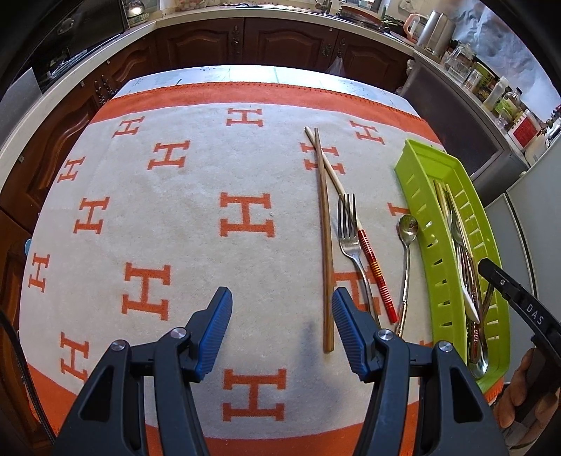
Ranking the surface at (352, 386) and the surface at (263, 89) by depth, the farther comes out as the surface at (263, 89).
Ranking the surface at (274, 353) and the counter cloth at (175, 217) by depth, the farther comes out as the counter cloth at (175, 217).
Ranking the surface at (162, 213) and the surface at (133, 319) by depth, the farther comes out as the surface at (162, 213).
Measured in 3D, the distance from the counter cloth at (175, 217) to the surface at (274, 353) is 14.1 centimeters.
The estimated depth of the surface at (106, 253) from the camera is 15.4 centimeters.
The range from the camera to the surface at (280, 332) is 15.1 centimeters.
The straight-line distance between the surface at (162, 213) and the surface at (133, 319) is 9.8 centimeters.
